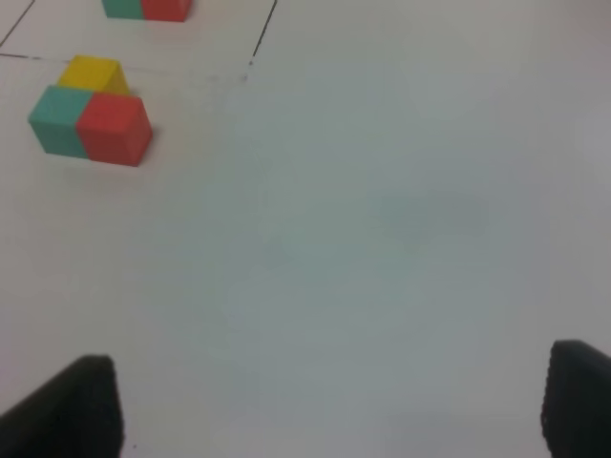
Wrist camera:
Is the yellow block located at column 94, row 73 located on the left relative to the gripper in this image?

yes

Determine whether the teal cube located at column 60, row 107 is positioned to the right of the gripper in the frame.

no

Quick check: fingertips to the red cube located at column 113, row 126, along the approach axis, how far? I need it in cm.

Approx. 32.5 centimetres.

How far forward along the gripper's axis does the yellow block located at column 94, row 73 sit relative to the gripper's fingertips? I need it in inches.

Approx. 14.9 inches.

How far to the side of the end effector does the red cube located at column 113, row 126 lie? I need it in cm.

Roughly 14.3 centimetres to the left.

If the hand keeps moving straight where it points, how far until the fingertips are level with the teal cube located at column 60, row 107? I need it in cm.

34.1 centimetres from the fingertips.

